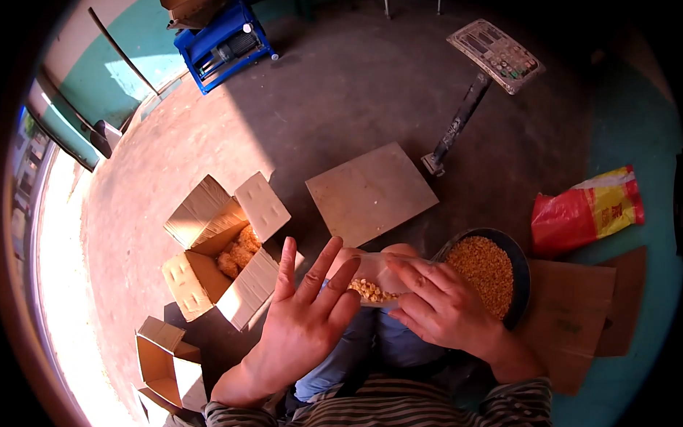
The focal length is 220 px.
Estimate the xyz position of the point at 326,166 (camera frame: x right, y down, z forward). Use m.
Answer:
(-0.069, -0.208, 0.977)

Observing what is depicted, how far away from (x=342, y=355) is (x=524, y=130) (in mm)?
1600

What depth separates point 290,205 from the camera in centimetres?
91.8

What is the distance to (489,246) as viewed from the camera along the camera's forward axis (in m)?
0.552

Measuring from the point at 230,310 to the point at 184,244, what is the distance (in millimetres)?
286

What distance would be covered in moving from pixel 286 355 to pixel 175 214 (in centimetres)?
68.1

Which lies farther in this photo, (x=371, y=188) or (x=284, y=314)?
(x=371, y=188)

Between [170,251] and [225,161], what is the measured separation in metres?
0.569

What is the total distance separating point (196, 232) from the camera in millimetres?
659

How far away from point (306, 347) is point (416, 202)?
725mm

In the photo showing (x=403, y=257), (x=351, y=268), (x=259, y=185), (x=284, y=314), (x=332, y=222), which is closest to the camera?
(x=284, y=314)

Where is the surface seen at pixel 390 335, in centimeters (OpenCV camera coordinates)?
(9.2, 23.4, 37.7)

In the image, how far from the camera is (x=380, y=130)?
1.024m

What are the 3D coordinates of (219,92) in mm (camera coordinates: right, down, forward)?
(-897, -860, 1275)

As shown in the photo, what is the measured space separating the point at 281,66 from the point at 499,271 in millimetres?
1725

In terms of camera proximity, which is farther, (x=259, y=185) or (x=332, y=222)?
(x=332, y=222)

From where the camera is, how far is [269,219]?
666 millimetres

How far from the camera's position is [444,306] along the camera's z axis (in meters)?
0.202

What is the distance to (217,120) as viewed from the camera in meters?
1.150

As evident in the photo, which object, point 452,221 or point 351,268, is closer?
point 351,268

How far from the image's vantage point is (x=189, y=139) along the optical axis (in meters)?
1.111

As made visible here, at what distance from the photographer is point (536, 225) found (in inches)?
32.32

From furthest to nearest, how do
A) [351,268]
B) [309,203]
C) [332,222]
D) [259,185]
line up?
[309,203], [332,222], [259,185], [351,268]
